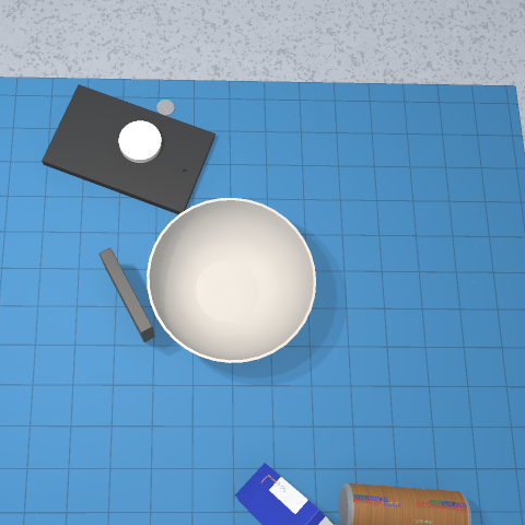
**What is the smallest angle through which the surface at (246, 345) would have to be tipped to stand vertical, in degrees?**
38°

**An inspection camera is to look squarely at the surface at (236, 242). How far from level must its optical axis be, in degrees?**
51°

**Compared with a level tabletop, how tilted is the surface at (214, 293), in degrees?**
0°

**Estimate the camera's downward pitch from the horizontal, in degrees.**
73°

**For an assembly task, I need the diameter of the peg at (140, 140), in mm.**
54 mm

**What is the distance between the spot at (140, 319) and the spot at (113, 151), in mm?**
242 mm

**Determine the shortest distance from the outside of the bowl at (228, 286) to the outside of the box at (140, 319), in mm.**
9 mm

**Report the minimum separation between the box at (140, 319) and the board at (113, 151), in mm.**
89 mm

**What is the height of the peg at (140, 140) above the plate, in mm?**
10 mm

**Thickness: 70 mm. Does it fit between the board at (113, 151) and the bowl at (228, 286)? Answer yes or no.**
no

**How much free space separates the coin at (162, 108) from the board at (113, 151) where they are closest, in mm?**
5 mm

